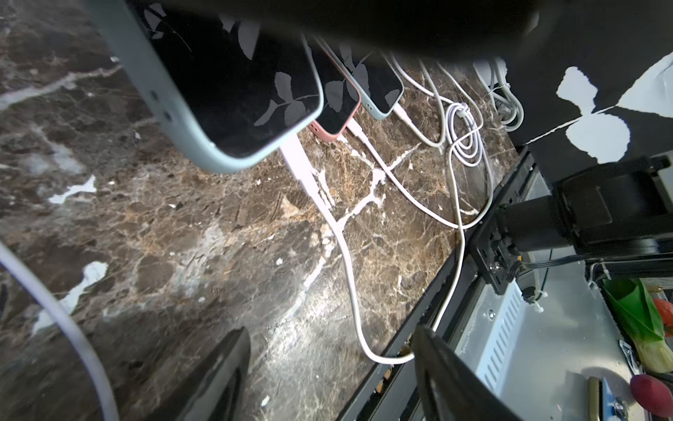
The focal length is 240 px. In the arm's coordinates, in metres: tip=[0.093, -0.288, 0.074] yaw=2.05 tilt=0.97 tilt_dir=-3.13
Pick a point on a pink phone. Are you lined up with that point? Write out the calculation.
Pink phone: pixel (342, 95)
Where the gripper would land if lowered vertically: (273, 324)
Error right in the picture ≈ 0.047 m
Error up in the picture ≈ 0.181 m
Picture right, in the arm's axes = (cos(yaw), sin(yaw)) = (cos(2.05), sin(2.05)) = (-0.461, 0.887)
Picture up, in the arm's axes = (-sin(yaw), cos(yaw)) = (-0.887, -0.461)
Move = error right × picture right + error up × picture up = 0.047 × (-0.461, 0.887) + 0.181 × (-0.887, -0.461) = (-0.182, -0.042) m
Target = tip + move = (0.093, -0.288) + (-0.182, -0.042) = (-0.089, -0.330) m
Length of the move = √((-0.182)² + (-0.042)²) = 0.187 m
Lined up (within 0.02 m)? 0.187 ≥ 0.02, so no
